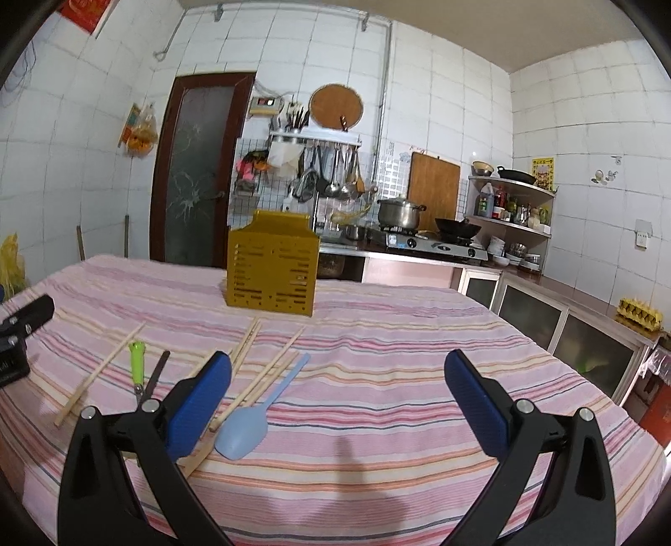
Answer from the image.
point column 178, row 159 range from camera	1463 mm
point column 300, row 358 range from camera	303 mm
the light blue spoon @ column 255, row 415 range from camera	192 mm
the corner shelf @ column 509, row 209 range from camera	1661 mm
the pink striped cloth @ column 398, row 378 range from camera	284 mm
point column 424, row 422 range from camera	212 mm
